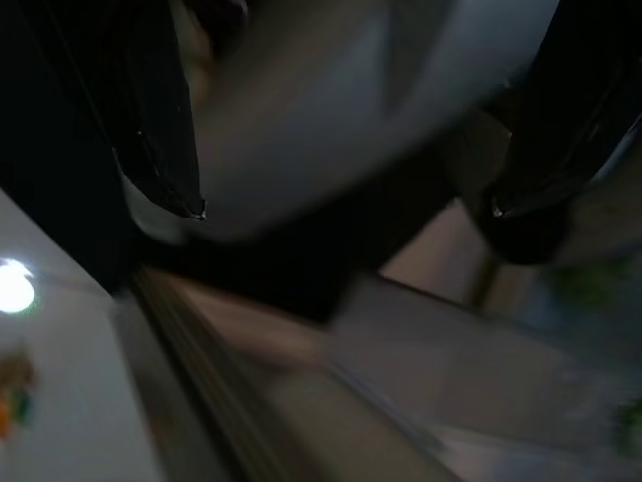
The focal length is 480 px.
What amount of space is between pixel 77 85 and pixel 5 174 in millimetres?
484

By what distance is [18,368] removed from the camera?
0.472m

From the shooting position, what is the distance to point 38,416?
0.500 meters

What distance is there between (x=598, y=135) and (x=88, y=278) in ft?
1.718

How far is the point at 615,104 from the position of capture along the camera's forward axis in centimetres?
7.7

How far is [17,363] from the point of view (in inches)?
18.94

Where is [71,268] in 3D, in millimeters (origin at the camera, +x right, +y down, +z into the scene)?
(-264, 29, 503)

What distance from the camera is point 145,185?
0.290 feet

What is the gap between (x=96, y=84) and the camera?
71 millimetres

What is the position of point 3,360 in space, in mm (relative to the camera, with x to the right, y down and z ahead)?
(-331, 124, 485)

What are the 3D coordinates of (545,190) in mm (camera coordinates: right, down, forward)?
(45, -10, 98)

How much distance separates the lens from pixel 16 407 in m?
0.451

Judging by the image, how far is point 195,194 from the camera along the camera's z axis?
0.107 m

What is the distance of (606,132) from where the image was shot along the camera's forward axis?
3.24 inches
